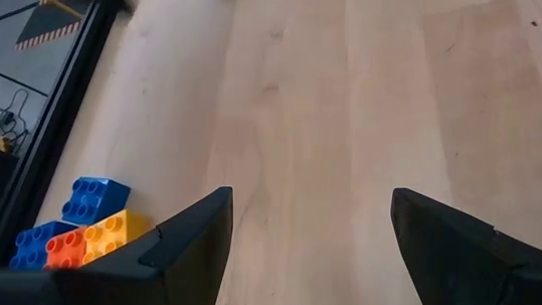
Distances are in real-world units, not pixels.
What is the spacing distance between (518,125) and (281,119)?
0.410 feet

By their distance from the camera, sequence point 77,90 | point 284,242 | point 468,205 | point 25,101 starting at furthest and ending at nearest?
point 25,101 > point 77,90 > point 284,242 > point 468,205

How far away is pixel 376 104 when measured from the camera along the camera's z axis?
18.2 centimetres

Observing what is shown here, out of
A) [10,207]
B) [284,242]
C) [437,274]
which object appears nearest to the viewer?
[437,274]

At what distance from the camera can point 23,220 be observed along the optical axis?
259mm

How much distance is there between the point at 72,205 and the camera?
217 mm

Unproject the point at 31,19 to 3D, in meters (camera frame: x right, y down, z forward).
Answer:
(-1.997, -1.110, 2.777)

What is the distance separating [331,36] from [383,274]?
0.498ft

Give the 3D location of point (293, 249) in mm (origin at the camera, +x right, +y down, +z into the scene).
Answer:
(12, 50, 168)

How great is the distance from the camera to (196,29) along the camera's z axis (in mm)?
286

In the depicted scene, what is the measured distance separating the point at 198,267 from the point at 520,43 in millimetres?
188

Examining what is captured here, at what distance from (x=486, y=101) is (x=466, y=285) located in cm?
12.3

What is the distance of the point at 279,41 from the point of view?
9.30 inches

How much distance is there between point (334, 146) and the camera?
182 mm

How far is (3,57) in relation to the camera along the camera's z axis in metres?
2.668

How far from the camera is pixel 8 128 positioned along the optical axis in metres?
2.143

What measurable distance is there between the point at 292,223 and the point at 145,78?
0.636 feet

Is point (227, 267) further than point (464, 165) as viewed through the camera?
Yes

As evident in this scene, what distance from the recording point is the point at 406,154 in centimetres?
16.3

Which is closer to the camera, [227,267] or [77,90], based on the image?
[227,267]

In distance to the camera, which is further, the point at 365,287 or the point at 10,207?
the point at 10,207

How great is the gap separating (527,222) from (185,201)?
180 millimetres

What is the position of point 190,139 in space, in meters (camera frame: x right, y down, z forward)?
(-0.056, -0.009, 0.232)
